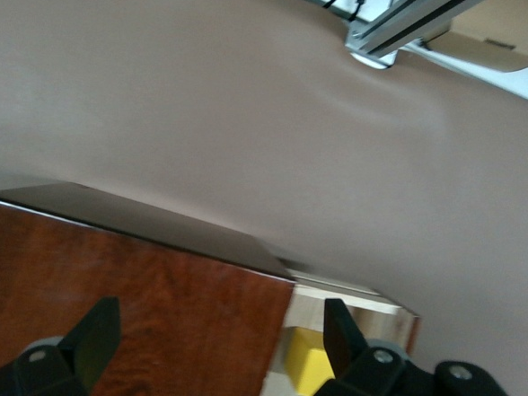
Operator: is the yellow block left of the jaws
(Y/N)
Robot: N
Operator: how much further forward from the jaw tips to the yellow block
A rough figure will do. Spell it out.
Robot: seventeen centimetres
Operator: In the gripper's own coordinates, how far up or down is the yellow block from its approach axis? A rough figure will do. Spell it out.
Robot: down by thirteen centimetres
